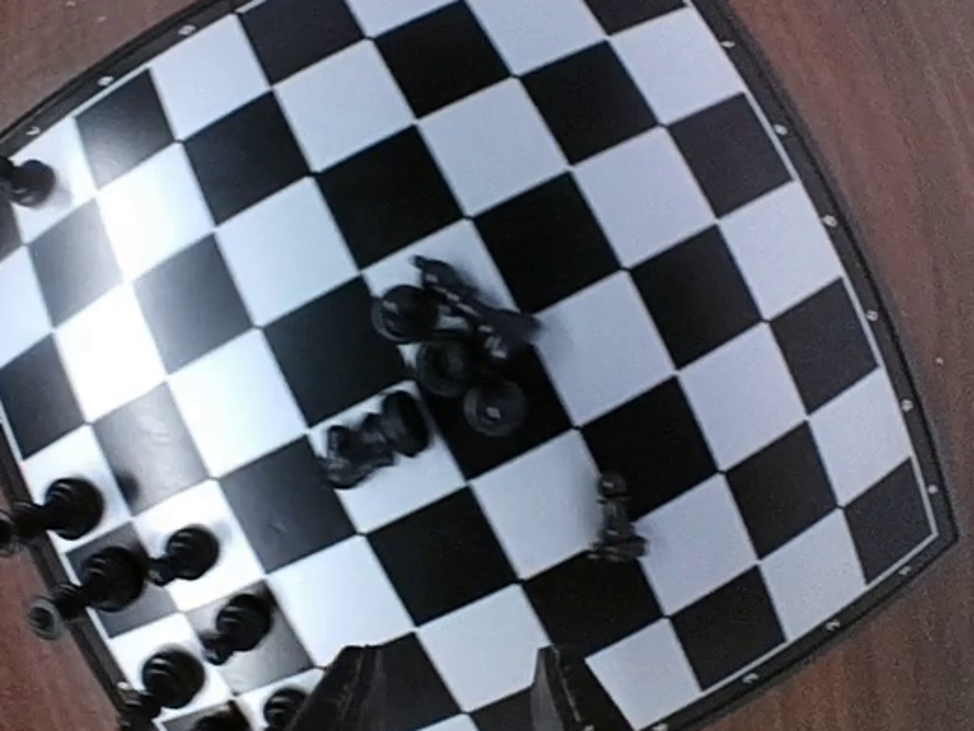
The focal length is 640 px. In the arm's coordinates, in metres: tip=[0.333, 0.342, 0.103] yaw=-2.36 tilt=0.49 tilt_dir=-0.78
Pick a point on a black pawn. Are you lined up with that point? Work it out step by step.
Black pawn: pixel (71, 511)
Where the gripper would land: (458, 563)
Error right in the picture ≈ -0.112 m
Error up in the picture ≈ 0.012 m
Picture right, in the arm's axes = (cos(yaw), sin(yaw)) = (cos(-2.36), sin(-2.36)) = (-0.710, -0.704)
Picture up, in the arm's axes = (-sin(yaw), cos(yaw)) = (0.704, -0.710)
Move = error right × picture right + error up × picture up = -0.112 × (-0.710, -0.704) + 0.012 × (0.704, -0.710) = (0.088, 0.070) m
Target = tip + move = (0.333, 0.342) + (0.088, 0.070) = (0.421, 0.412) m
Length of the move = √(0.088² + 0.070²) = 0.112 m
Lined up (within 0.02 m)? 0.112 ≥ 0.02, so no
